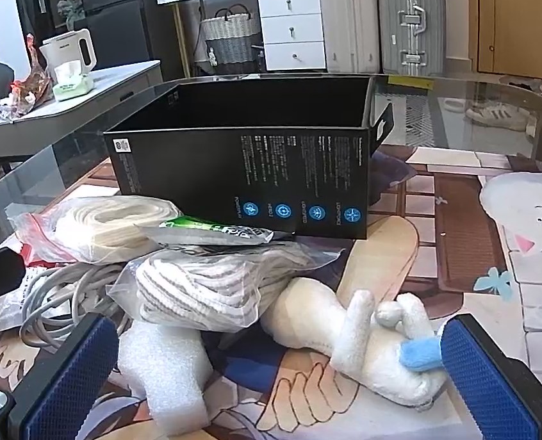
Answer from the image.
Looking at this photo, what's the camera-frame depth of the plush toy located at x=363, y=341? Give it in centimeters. Around 15.0 centimeters
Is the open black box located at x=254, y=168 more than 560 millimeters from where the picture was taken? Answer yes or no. No
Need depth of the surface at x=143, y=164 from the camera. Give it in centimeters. Around 25.4 centimeters
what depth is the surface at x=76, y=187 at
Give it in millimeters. Around 358 millimeters
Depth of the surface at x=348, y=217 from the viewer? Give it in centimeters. Around 23.7 centimeters
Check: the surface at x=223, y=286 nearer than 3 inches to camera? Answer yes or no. No
